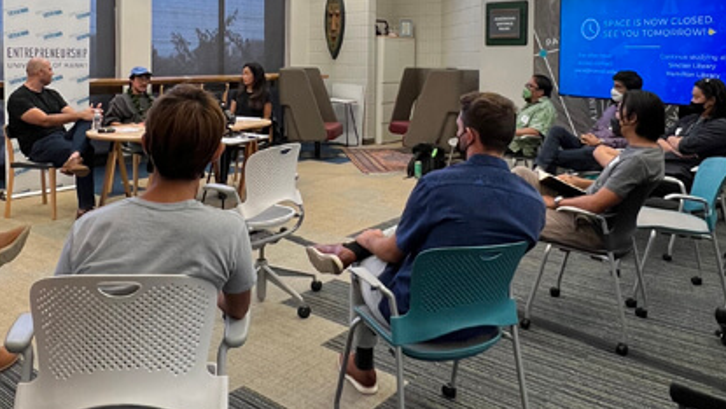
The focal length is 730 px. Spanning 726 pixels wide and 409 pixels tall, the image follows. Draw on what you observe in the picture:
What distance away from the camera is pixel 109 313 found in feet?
4.89

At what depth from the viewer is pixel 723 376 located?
3.06 m

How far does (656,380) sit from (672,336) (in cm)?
55

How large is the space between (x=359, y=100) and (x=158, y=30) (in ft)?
9.56

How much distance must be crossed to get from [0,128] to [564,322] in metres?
5.70

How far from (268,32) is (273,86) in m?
0.85

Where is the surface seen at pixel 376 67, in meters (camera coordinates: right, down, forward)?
(0.19, -1.89, 10.07)

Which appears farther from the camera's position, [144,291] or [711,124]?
[711,124]

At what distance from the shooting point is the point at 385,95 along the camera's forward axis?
10.1m

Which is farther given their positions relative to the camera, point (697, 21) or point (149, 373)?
point (697, 21)

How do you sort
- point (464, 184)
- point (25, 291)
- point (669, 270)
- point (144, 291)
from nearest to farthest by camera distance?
point (144, 291)
point (464, 184)
point (25, 291)
point (669, 270)

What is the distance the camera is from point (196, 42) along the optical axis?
878 centimetres

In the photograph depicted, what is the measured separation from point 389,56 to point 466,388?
25.3 ft

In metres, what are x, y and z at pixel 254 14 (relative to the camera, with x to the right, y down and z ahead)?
(-1.44, -2.51, 9.55)

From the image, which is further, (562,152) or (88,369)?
(562,152)

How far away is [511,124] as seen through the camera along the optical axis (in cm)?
241

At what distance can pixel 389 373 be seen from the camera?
2972mm

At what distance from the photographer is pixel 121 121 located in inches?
246

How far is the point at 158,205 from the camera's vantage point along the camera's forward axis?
166cm

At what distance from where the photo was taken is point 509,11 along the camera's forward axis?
8.02m

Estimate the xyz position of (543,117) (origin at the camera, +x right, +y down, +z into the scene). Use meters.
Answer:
(1.58, -0.77, 6.54)

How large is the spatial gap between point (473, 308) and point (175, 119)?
1.05 m

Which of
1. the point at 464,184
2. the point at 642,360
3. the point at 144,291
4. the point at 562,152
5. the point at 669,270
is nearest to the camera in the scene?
the point at 144,291
